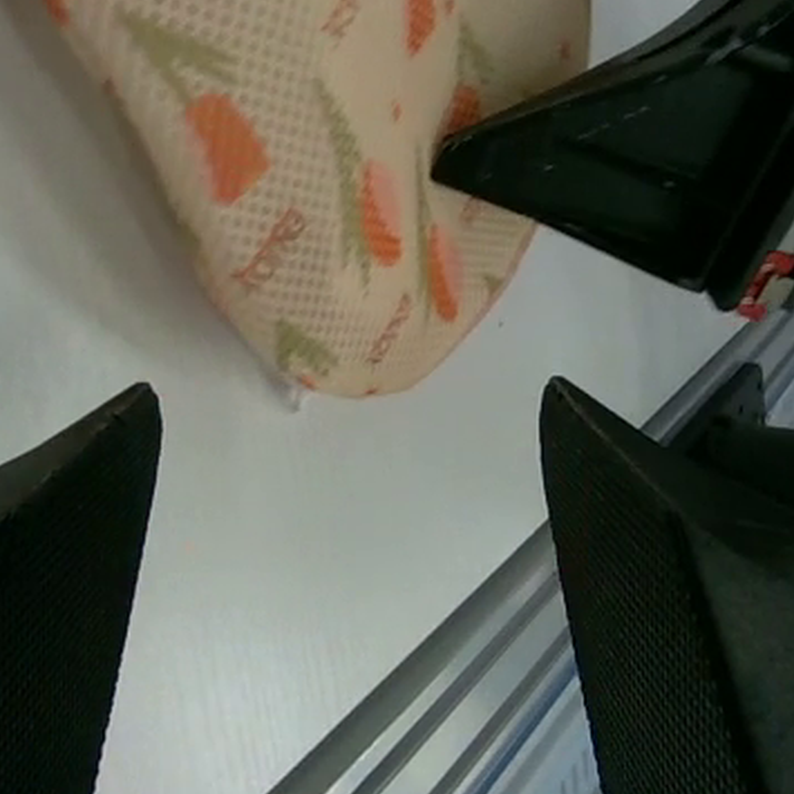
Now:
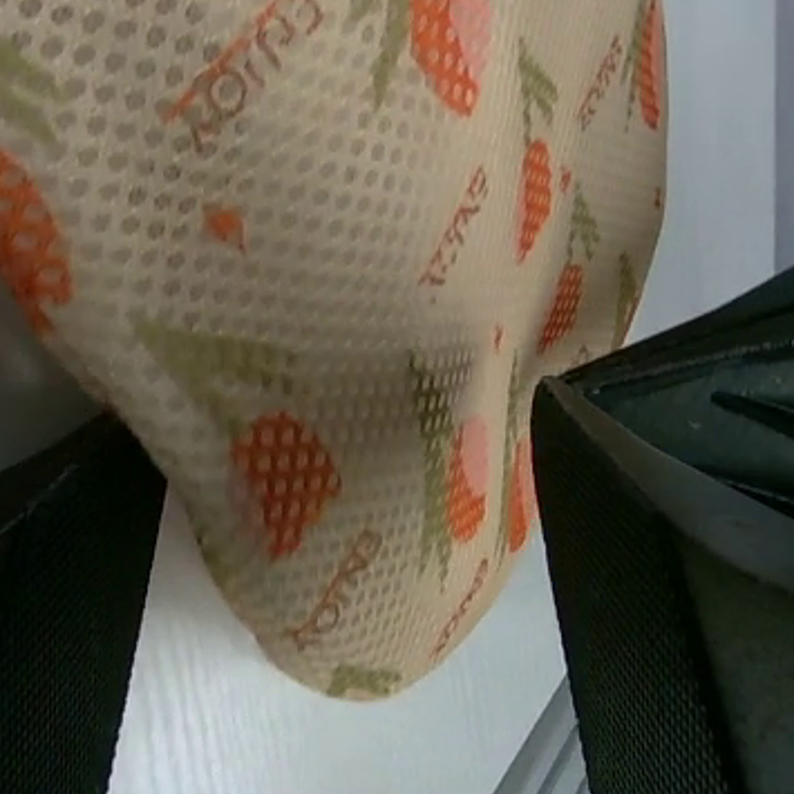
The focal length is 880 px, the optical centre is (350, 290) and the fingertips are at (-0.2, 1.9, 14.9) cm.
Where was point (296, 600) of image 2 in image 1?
[239, 243]
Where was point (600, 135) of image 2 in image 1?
out of view
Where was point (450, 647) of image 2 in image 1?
[387, 373]
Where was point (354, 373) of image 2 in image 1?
[274, 82]
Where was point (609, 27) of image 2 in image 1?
out of view
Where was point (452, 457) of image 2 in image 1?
[363, 183]
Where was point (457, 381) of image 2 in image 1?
[361, 122]
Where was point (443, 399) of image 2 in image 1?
[350, 128]
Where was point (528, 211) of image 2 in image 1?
[415, 17]
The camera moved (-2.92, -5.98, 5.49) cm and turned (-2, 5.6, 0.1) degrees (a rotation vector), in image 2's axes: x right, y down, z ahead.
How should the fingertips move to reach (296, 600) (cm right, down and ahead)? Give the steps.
Match in image 1: (239, 243)
Lens distortion: small
Without the rotation = (239, 243) rotated by (2, -5.6, -0.1) degrees = (150, 211)
Parallax in y = 211 - 600 = -389 px
Pixels from centre = 211 - 290 = -79 px
Depth = (focal length · move down - pixels from centre · move ahead) / parallax = (880 · (-5.98) - (-79) · 5.49) / (-389) = (-5262.4 - (-433.71)) / (-389) = -4828.69 / (-389) = 12.4 cm
Right of the camera = (x - centre x) · depth / focal length = (296 - 350) · 12.4 / 880 = -0.8 cm
Down from the camera = (y - centre y) · depth / focal length = (600 - 290) · 12.4 / 880 = 4.4 cm
Offset = (right, down, depth) - fingertips = (-0.8, 4.4, 12.4) - (-0.2, 1.9, 14.9) = (-0.6, 2.5, -2.5) cm
If I closed now, would that point be between the fingertips? maybe
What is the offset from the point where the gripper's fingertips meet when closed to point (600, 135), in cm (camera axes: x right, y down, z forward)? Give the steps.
Match in image 1: out of view, so can't triangulate
Estimated depth ≈ 18.5 cm
Right of the camera = (x - centre x) · depth / focal length = (600 - 350) · 18.5 / 880 = 5.3 cm
Down from the camera = (y - centre y) · depth / focal length = (135 - 290) · 18.5 / 880 = -3.3 cm
Offset = (right, down, depth) - fingertips = (5.3, -3.3, 18.5) - (-0.2, 1.9, 14.9) = (5.5, -5.2, 3.6) cm
If I closed now, would that point be between the fingertips? no
